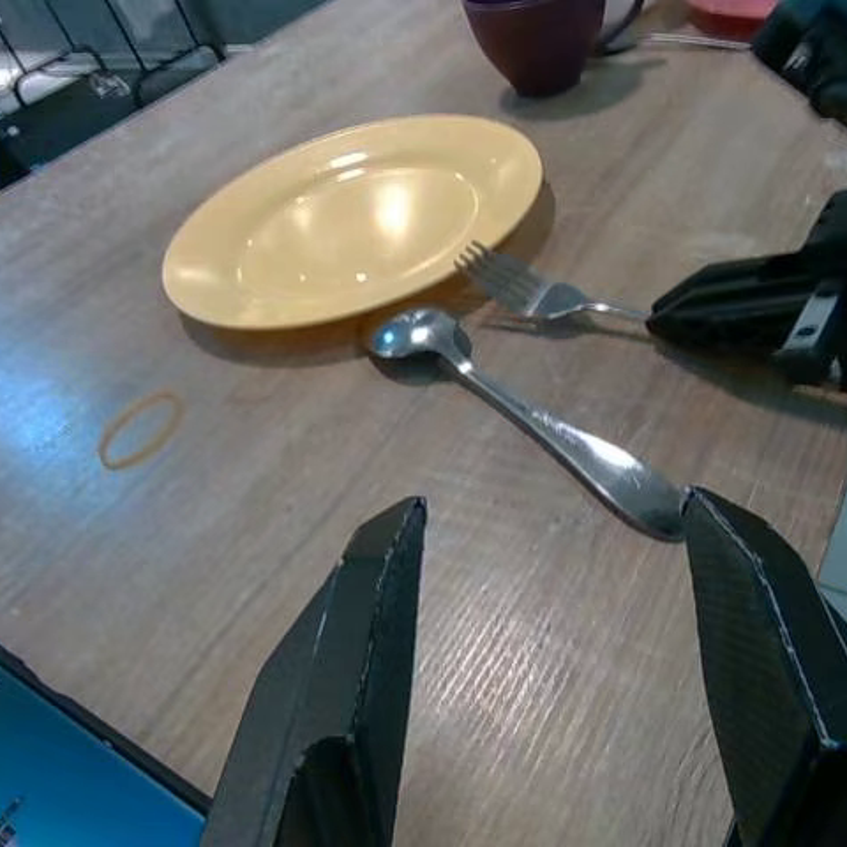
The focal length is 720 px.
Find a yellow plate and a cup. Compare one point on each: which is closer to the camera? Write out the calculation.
Yellow plate: pixel (253, 246), depth: about 40.4 cm
Cup: pixel (539, 43), depth: about 45.3 cm
Depths: 40.4 < 45.3
Answer: yellow plate
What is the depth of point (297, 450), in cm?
28.6
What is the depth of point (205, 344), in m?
0.36
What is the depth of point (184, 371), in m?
0.34
